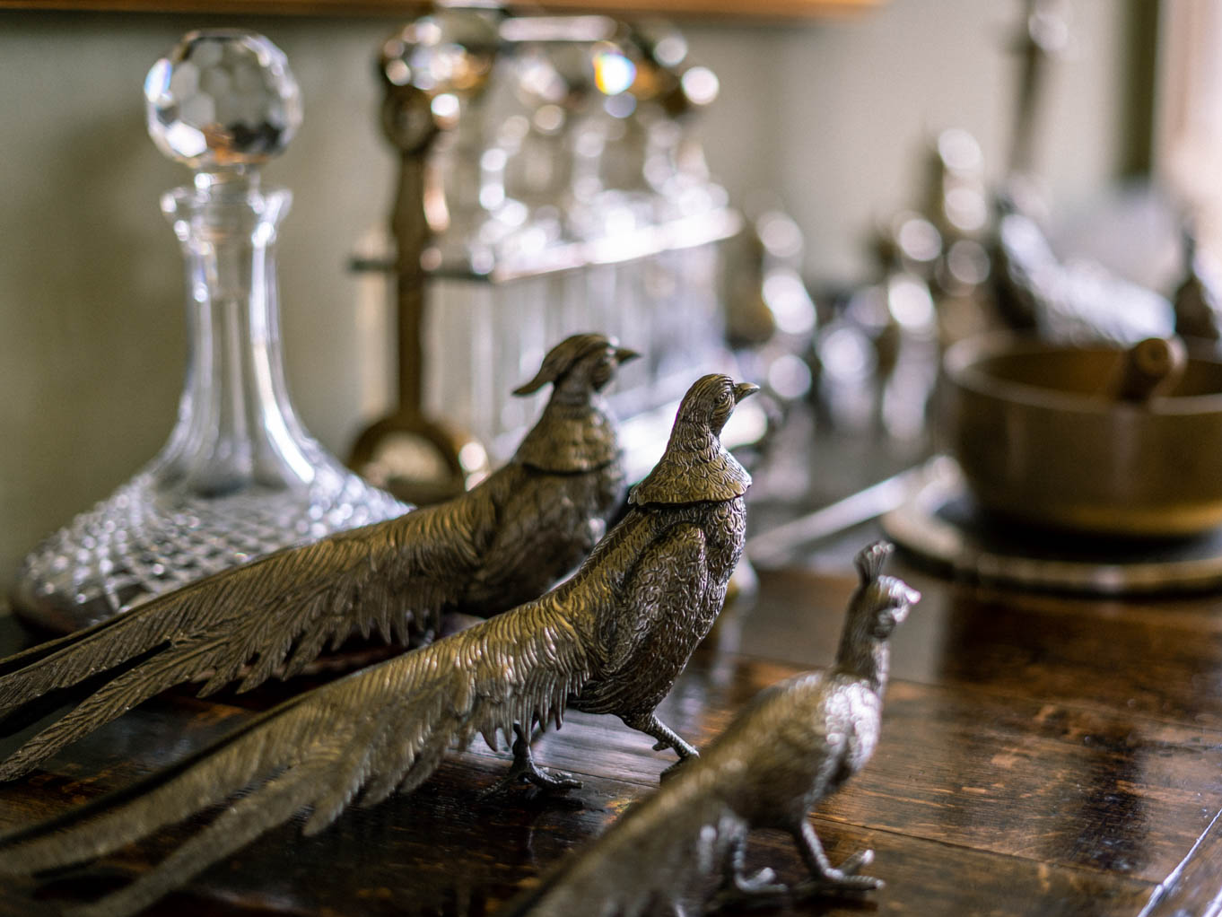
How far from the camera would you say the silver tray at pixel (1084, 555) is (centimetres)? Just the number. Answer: 121.5
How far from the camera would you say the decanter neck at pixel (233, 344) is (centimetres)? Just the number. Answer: 103.8
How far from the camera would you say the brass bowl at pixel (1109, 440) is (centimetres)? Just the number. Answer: 117.9
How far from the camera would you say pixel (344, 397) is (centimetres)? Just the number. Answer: 128.9
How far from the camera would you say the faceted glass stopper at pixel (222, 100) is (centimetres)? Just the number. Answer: 100.9
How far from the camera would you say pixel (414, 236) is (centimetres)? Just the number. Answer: 113.7
